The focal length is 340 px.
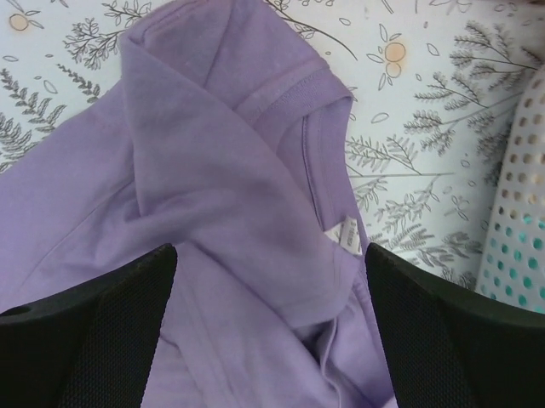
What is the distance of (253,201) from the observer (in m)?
0.19

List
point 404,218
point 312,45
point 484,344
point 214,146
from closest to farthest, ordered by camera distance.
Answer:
point 484,344 → point 214,146 → point 312,45 → point 404,218

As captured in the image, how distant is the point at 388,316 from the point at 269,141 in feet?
0.40

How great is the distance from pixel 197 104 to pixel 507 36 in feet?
0.64

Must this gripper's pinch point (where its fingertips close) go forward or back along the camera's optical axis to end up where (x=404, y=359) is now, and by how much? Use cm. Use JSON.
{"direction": "back", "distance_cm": 4.4}

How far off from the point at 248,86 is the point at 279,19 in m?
0.04

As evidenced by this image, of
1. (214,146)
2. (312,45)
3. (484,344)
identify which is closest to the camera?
(484,344)

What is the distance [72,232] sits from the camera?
19.8 centimetres

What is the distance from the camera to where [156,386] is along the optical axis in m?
0.22

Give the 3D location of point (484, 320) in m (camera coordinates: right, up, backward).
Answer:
(0.042, -0.023, -0.066)

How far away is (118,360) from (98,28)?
0.557 ft

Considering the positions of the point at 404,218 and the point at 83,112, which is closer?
the point at 83,112

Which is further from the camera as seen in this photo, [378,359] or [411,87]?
[378,359]

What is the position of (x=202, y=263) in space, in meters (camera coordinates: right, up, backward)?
(-0.042, -0.033, -0.197)

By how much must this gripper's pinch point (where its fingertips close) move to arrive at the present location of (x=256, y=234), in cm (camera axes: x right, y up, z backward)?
(-0.8, 0.4, -4.6)

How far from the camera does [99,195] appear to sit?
7.77 inches

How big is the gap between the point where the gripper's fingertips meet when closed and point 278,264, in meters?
0.05

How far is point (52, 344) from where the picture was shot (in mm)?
67

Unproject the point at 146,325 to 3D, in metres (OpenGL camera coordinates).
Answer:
(-0.044, -0.041, -0.115)

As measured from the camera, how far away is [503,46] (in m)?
0.21

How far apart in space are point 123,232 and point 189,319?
0.216ft

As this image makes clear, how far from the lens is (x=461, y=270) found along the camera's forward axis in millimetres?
242

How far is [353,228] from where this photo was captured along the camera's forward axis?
0.22 metres

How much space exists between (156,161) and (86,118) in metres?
0.05

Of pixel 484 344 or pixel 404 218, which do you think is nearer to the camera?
pixel 484 344

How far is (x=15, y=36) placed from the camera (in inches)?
6.82

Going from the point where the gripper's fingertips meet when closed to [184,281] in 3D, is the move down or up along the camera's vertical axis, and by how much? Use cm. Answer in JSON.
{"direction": "down", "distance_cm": 2.5}
